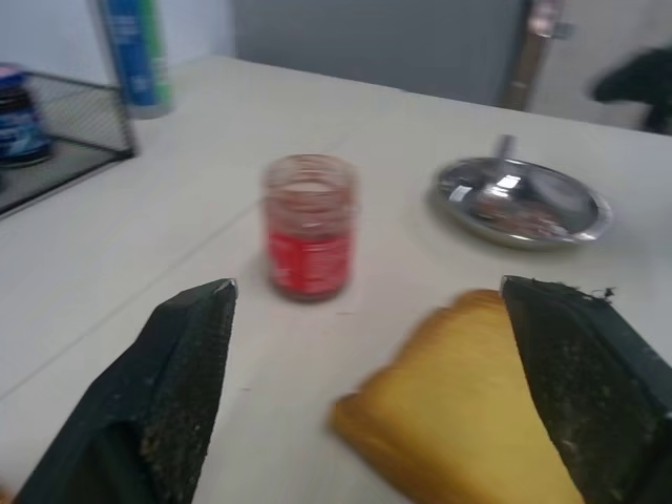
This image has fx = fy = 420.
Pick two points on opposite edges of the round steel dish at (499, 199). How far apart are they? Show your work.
True span ≈ 13.5 cm
Opposite edges: (436, 186), (609, 224)
Span in pixels = √((609 - 436)² + (224 - 186)²) = 177 px
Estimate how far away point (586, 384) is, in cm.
7.0
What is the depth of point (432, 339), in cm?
21.4
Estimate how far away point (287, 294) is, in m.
0.267
